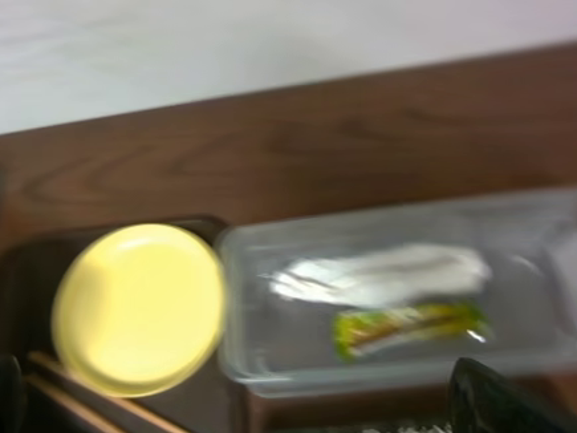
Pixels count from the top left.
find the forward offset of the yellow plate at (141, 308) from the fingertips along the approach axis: 12.8 in.
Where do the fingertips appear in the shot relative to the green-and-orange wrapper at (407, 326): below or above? Below.
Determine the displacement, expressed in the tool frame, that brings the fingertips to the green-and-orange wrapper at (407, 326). Right: 6.4 in / down: 6.6 in / forward: 10.1 in.
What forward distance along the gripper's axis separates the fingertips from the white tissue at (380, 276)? 11.6 in.
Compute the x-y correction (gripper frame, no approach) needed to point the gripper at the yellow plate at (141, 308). Left: 3.9 in / down: 7.7 in.
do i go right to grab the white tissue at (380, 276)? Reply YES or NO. YES.
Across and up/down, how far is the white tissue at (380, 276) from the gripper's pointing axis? Right: 5.7 in / down: 5.4 in.
